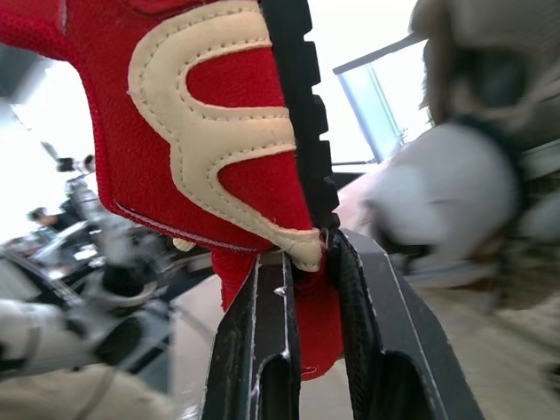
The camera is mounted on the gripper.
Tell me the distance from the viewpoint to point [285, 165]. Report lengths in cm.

Looks like 7.9 cm.

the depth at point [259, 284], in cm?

The camera is 7.1 cm from point [259, 284].

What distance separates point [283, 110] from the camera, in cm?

Roughly 7.7 cm.

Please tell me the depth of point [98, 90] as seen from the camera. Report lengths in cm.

Its depth is about 7.2 cm.

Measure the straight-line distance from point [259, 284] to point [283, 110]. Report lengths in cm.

That's roughly 3.8 cm.

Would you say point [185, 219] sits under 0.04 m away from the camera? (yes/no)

no

